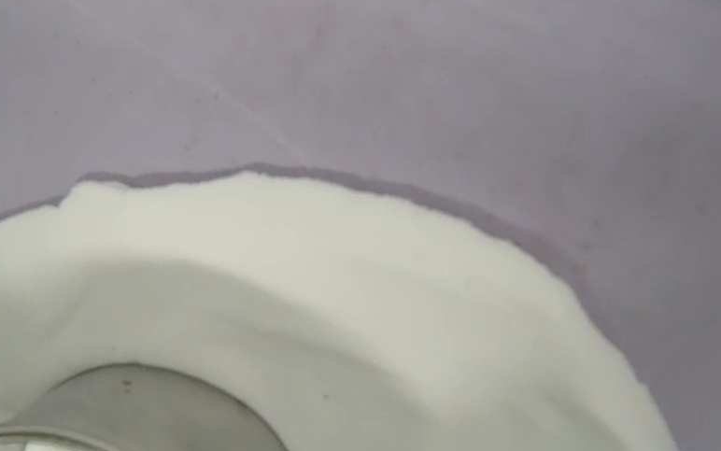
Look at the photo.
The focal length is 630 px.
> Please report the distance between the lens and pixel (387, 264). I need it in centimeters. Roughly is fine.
11
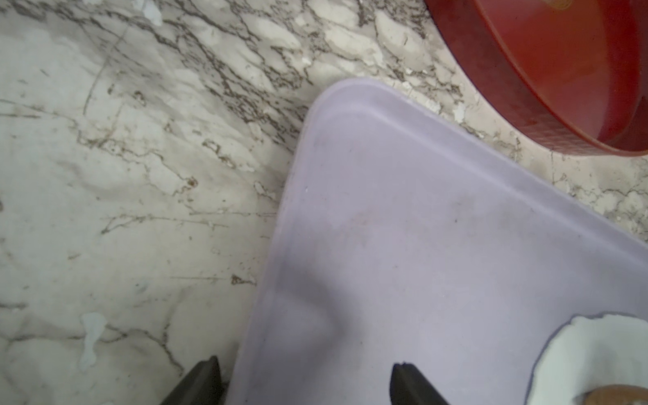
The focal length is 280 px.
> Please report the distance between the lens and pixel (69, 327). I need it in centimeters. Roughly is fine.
8
